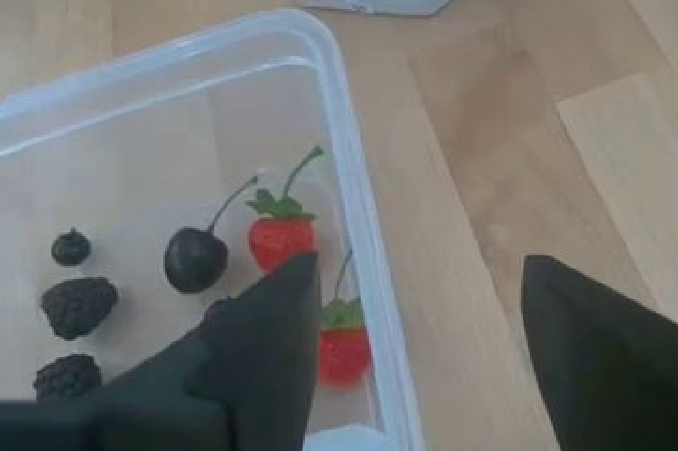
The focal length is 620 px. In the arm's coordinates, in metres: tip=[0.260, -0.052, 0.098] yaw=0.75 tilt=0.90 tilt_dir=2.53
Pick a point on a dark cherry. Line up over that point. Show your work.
Dark cherry: pixel (195, 261)
Spot straight below the gripper: (479, 411)
Gap right in the image: about -0.095 m
Gap up in the image: about 0.053 m
Image right, in the arm's axes = (cos(yaw), sin(yaw)) = (cos(0.75), sin(0.75)) = (0.732, 0.682)
Image up, in the arm's axes = (-sin(yaw), cos(yaw)) = (-0.682, 0.732)
Move = gap right * image right + gap up * image up = -0.095 * (0.732, 0.682) + 0.053 * (-0.682, 0.732) = (-0.106, -0.026) m
Target = tip + move = (0.260, -0.052) + (-0.106, -0.026) = (0.154, -0.078) m
Distance to move = sqrt((-0.106)^2 + (-0.026)^2) = 0.109 m
Lined up to begin with (within 0.02 m)? 0.109 >= 0.02, so no
